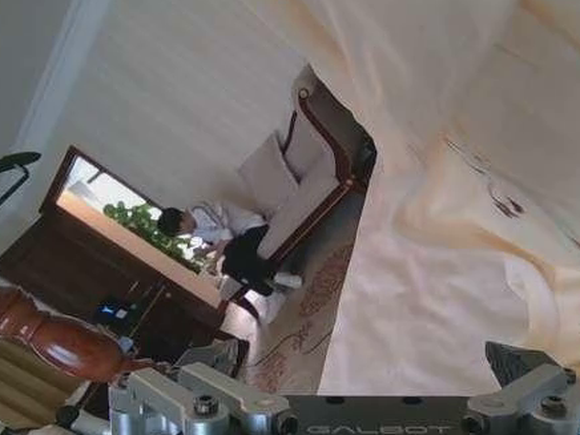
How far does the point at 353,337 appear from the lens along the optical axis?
80.5 cm

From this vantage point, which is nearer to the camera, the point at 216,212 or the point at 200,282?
the point at 216,212

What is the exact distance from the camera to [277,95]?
402.9cm

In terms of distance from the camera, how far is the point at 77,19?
13.421 ft

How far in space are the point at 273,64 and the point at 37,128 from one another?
2.247m

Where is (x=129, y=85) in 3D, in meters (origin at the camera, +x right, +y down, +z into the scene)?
(-1.260, -1.046, 4.289)

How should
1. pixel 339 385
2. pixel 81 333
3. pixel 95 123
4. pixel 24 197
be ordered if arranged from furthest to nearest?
pixel 24 197, pixel 95 123, pixel 81 333, pixel 339 385

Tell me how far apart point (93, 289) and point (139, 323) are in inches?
62.15

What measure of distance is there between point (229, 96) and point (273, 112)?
360 millimetres

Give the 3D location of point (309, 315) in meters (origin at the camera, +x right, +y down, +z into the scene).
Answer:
(0.125, 0.608, 3.214)

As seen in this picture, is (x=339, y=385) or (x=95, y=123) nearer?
(x=339, y=385)

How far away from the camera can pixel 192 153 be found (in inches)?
176.90

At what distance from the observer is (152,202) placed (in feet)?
16.058

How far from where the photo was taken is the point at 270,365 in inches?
128.36

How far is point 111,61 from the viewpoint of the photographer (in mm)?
4219

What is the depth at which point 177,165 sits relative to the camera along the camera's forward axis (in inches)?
181.07

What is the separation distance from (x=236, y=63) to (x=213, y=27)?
29.1 centimetres
